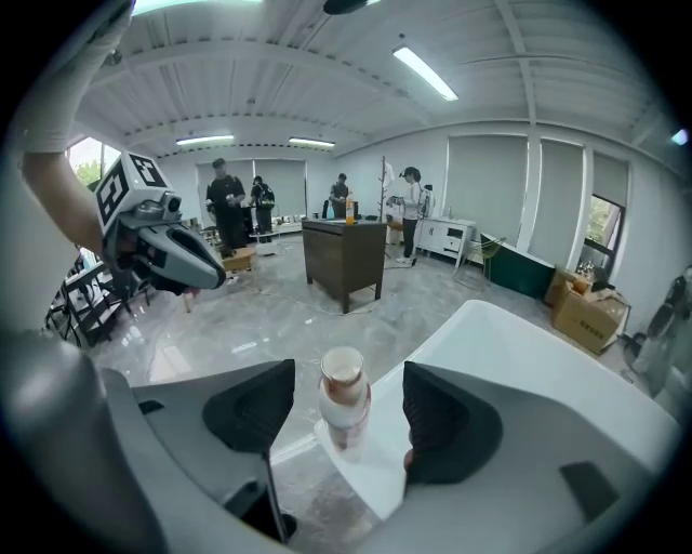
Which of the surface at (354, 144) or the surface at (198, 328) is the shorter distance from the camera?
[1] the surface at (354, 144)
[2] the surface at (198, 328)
2
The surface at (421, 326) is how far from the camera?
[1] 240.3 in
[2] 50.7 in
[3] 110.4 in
2
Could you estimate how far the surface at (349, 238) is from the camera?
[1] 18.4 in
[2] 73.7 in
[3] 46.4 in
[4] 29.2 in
3
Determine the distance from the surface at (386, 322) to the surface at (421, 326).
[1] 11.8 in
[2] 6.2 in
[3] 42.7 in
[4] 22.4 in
1
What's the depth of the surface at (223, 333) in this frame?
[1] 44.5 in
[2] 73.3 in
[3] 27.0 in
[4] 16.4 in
1
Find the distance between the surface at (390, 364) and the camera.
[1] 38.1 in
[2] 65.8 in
1
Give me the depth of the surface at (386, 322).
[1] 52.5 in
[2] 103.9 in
1
